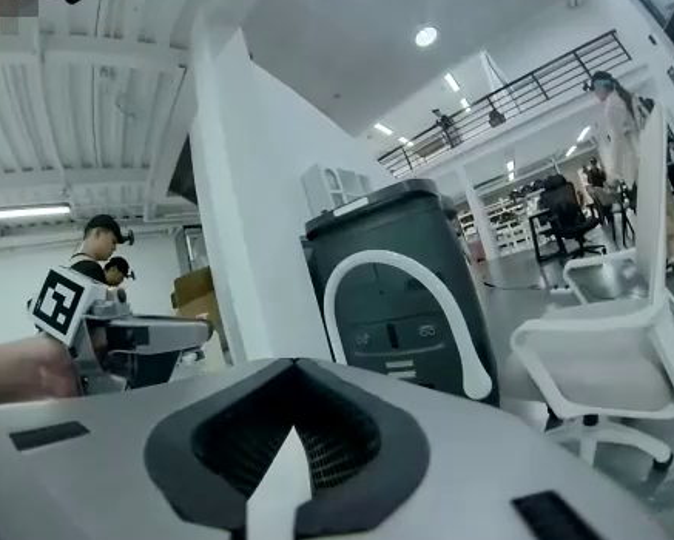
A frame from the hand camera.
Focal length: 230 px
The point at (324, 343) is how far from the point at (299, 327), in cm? Roughly 13.8 cm.
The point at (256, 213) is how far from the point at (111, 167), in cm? Roughly 285.9 cm.
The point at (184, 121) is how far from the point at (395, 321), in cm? Roughly 225.7 cm.
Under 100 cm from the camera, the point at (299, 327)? yes
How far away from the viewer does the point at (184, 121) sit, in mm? It's roughly 1532 mm from the lens.
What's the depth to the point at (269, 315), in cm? I'd estimate 74.1 cm.
